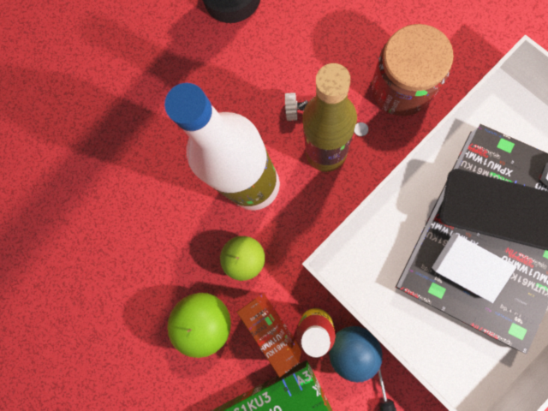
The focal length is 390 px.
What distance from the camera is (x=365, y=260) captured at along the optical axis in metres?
0.54

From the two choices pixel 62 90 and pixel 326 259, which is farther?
pixel 62 90

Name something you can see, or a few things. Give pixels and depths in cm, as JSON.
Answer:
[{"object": "bottle", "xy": [316, 332], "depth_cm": 41.7}, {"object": "box", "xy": [473, 267], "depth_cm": 46.3}]

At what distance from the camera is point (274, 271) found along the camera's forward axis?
0.55 meters

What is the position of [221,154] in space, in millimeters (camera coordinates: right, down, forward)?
(-46, -44, 344)

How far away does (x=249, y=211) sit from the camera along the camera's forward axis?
1.861ft

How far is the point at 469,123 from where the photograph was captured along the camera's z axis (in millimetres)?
548

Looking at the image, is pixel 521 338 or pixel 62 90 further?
pixel 62 90

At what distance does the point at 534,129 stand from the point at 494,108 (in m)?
0.06

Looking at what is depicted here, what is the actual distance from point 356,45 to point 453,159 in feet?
0.72

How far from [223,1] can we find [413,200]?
40.0 cm

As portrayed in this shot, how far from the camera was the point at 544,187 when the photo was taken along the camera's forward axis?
49.4cm

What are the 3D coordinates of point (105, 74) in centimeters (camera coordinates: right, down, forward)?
(-26.6, -20.7, 62.3)

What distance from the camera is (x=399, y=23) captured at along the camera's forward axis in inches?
22.93

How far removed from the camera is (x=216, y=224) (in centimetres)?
57.0

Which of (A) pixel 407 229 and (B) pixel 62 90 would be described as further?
(B) pixel 62 90

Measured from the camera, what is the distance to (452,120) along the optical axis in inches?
21.69

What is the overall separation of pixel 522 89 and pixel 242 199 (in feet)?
1.40
